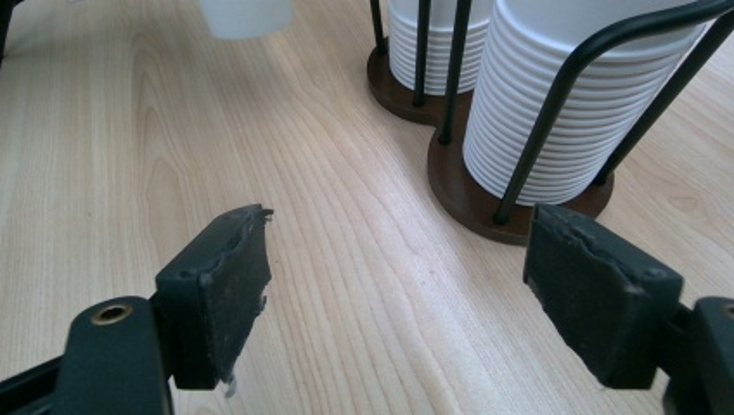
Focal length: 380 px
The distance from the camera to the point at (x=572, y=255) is 8 cm.
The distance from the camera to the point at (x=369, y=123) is 27 cm.
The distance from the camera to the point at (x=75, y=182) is 26 cm.
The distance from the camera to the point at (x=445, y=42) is 23 cm.
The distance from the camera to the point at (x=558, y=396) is 17 cm.
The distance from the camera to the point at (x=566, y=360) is 17 cm.
